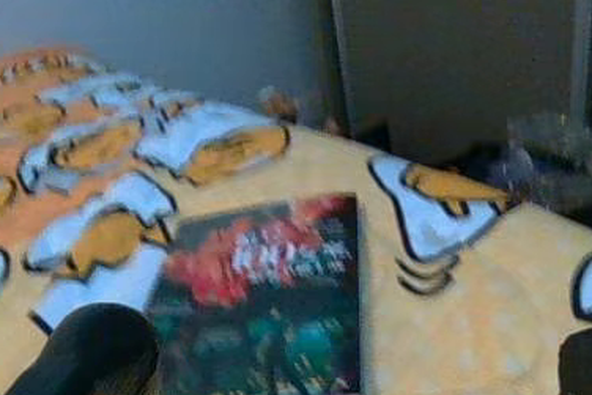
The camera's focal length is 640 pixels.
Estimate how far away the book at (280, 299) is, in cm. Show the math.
True size ≈ 13.6 cm
Opposite edges: (148, 307), (360, 295)
Size in pixels = √((360 - 148)² + (307 - 295)²) = 212 px
Distance = focal length · true size / size in pixels = 640 · 13.6 / 212 = 41.1 cm
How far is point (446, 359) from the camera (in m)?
0.345
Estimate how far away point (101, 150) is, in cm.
68.9
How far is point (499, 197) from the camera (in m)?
0.472
